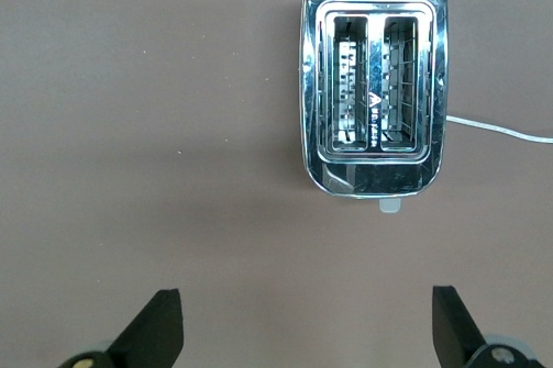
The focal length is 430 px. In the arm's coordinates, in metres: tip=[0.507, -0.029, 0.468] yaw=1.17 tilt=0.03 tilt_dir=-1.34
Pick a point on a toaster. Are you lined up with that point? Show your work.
Toaster: at (373, 80)
Spot straight below the gripper: (329, 160)
Gap right in the picture ≈ 0.046 m
Gap up in the picture ≈ 0.084 m
Picture right, in the arm's axes = (cos(yaw), sin(yaw)) = (cos(1.17), sin(1.17)) = (0.390, 0.921)
Picture up, in the arm's axes = (-sin(yaw), cos(yaw)) = (-0.921, 0.390)
Move = gap right × picture right + gap up × picture up = 0.046 × (0.390, 0.921) + 0.084 × (-0.921, 0.390) = (-0.059, 0.075) m
New position = tip + move = (0.507, -0.029) + (-0.059, 0.075) = (0.448, 0.046) m
Distance to move = √((-0.059)² + 0.075²) = 0.095 m
Lined up (within 0.02 m)? 0.095 ≥ 0.02, so no
